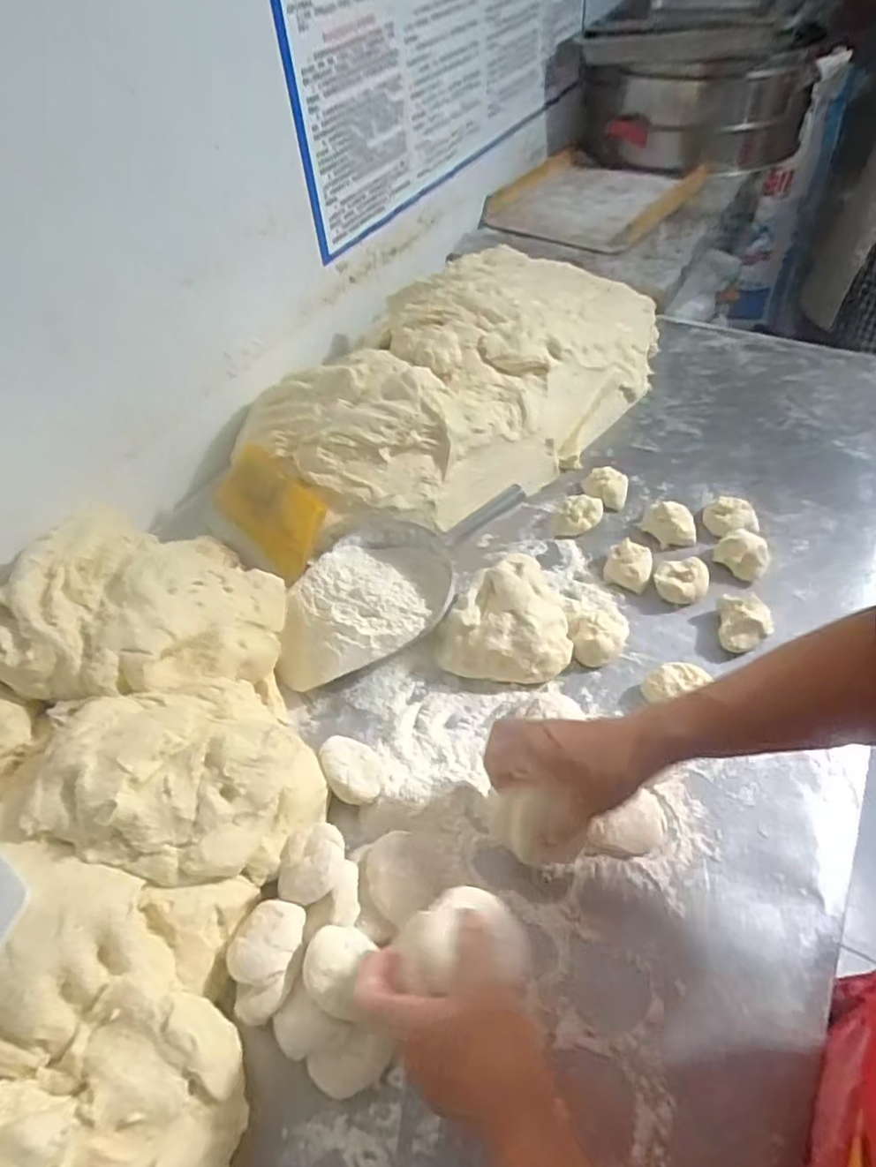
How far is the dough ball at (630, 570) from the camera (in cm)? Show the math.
Edge pixels: (638, 543), (620, 589)
True size ≈ 5.2 cm
Size in the image = √((638 − 620)² + (589 − 543)²) = 49 px
Focal length ≈ 660 px
Distance = focal length × true size ÷ size in the image = 660 × 5.2 ÷ 49 = 70.0 cm
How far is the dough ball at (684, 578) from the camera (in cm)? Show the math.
Edge pixels: (652, 580), (709, 580)
True size ≈ 5.9 cm
Size in the image = 709 − 652 = 57 px
Distance = focal length × true size ÷ size in the image = 660 × 5.9 ÷ 57 = 68.3 cm
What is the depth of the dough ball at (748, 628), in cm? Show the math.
Edge pixels: (745, 595), (745, 654)
True size ≈ 5.7 cm
Size in the image = 654 − 595 = 59 px
Distance = focal length × true size ÷ size in the image = 660 × 5.7 ÷ 59 = 63.8 cm
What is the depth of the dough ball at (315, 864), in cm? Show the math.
Edge pixels: (310, 826), (310, 905)
True size ≈ 6.1 cm
Size in the image = 905 − 826 = 79 px
Distance = focal length × true size ÷ size in the image = 660 × 6.1 ÷ 79 = 51.0 cm
